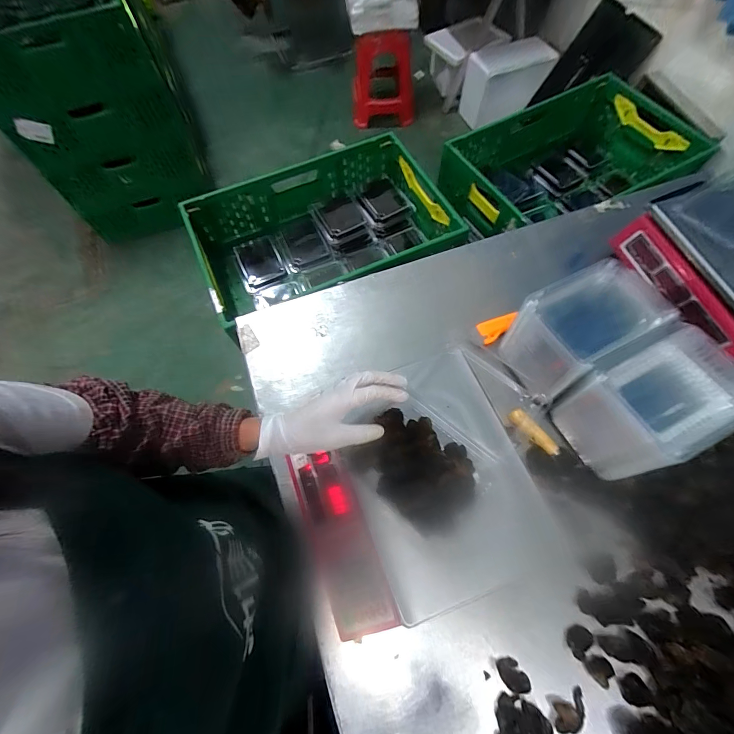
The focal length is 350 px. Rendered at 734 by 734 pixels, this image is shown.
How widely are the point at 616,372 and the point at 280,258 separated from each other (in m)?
0.871

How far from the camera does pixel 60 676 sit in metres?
0.171

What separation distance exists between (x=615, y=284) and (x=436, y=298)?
11.20 inches

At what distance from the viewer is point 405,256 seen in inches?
29.96

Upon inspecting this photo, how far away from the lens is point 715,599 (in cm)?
49.0

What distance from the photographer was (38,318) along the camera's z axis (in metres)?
1.606

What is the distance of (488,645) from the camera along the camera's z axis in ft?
1.541

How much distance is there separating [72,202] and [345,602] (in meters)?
2.151

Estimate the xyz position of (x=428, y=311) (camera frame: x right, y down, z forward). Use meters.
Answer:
(0.119, -0.107, 0.673)

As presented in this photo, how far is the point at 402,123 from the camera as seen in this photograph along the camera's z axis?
1.758m

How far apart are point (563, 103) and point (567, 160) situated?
26.9cm

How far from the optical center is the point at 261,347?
662 millimetres

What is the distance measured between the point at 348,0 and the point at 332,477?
1651 millimetres

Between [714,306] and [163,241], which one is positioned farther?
[163,241]

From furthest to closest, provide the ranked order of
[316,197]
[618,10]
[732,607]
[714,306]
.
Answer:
[618,10] > [316,197] > [714,306] > [732,607]

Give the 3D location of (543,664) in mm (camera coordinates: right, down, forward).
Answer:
(232, 392, 461)

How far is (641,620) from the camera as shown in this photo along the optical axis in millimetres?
475

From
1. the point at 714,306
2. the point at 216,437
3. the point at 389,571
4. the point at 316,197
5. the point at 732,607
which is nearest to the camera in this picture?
the point at 216,437

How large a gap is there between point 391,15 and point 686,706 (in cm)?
201.9

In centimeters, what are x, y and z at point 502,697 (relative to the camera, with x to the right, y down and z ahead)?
(17.3, 42.0, 44.5)

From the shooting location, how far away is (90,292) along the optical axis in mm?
1648

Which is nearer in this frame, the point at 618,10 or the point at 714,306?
the point at 714,306

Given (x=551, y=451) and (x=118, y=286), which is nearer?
(x=551, y=451)
